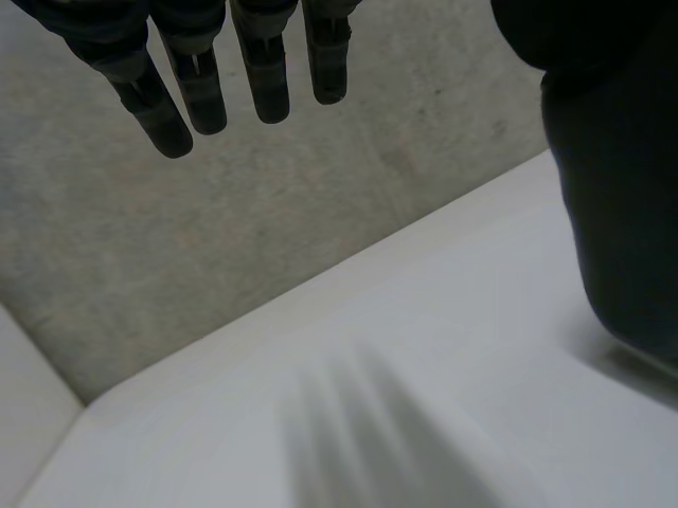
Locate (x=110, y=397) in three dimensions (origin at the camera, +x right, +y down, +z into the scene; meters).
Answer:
(-0.329, 0.201, 0.592)

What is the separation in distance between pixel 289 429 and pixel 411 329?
0.131m

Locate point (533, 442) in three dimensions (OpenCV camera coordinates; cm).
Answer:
(9.7, 9.3, 20.7)

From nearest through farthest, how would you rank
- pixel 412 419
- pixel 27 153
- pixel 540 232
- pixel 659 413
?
pixel 659 413, pixel 412 419, pixel 540 232, pixel 27 153

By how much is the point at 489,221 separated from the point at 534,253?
0.136m

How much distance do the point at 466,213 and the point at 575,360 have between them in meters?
0.372

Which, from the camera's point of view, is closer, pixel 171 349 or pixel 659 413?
pixel 659 413

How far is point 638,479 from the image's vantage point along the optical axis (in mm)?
171

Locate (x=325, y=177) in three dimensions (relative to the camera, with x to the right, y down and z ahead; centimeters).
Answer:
(-2.2, -12.3, 63.9)

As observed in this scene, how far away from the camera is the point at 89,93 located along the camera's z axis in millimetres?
550

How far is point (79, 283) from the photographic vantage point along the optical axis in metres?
0.596

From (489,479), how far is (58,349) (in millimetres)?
636

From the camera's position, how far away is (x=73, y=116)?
552 millimetres

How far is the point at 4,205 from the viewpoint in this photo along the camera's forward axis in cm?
55.7

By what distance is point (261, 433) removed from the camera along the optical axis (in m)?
0.326

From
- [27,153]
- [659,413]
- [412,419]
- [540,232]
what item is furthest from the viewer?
[27,153]

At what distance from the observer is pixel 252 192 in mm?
620

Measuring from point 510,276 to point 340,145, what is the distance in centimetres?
35.7

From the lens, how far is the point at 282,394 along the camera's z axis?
0.365 m

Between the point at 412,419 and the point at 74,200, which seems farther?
the point at 74,200

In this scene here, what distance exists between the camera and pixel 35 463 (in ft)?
1.576

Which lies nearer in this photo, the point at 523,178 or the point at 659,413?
the point at 659,413

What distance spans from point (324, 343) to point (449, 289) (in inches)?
5.29
